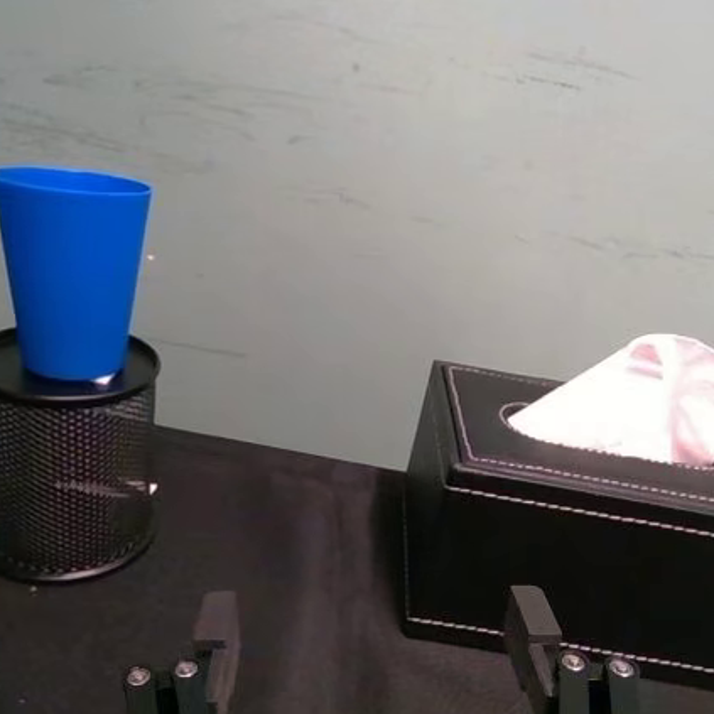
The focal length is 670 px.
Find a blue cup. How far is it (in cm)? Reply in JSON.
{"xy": [73, 225], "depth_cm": 25.2}
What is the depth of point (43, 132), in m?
0.648
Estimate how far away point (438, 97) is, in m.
0.590
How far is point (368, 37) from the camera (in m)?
0.578
